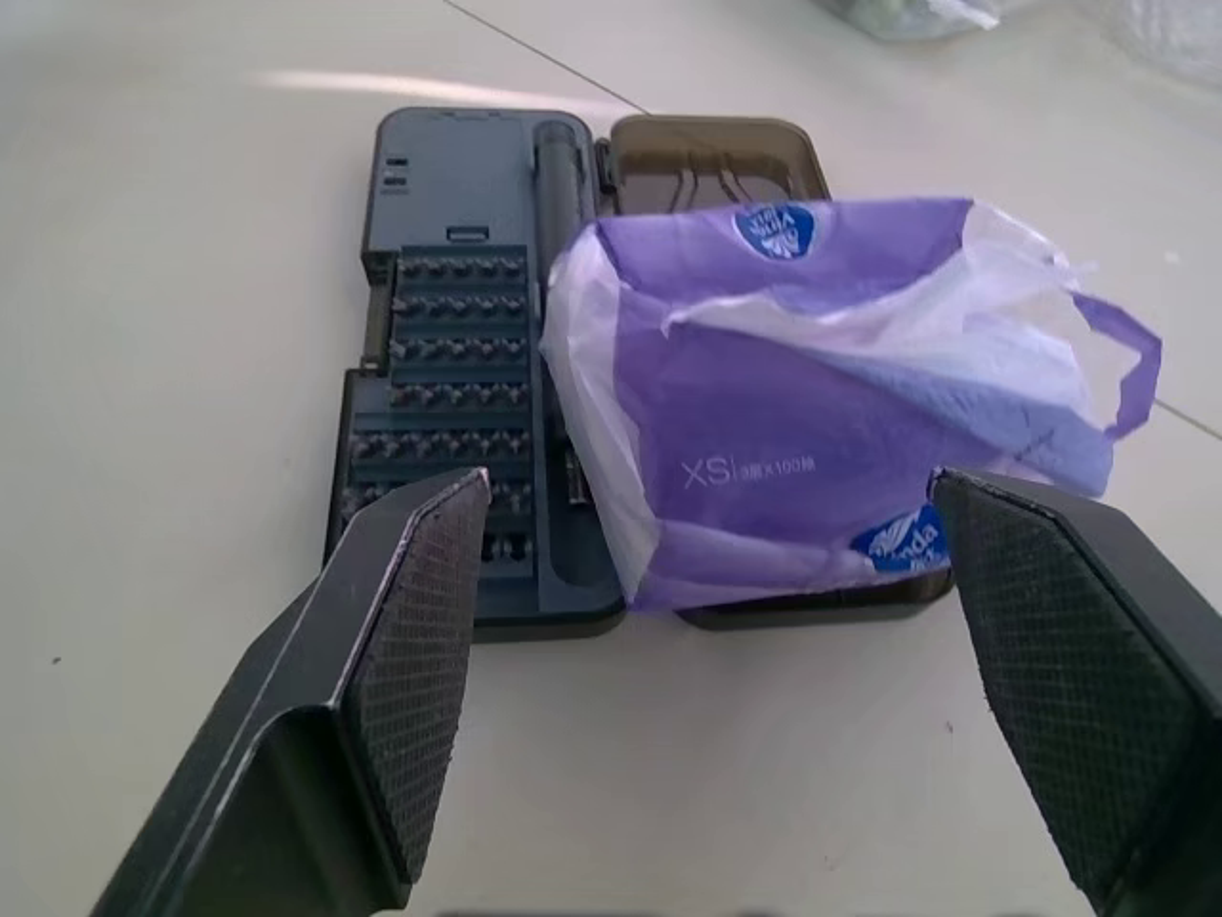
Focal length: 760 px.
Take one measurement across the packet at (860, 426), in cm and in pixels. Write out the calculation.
Actual size ≈ 9.1 cm
Edges: (834, 201), (878, 582)
Size in the image = √((878 − 834)² + (582 − 201)²) = 384 px
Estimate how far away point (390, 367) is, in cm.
21.2
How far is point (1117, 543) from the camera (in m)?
0.07
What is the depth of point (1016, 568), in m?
0.08
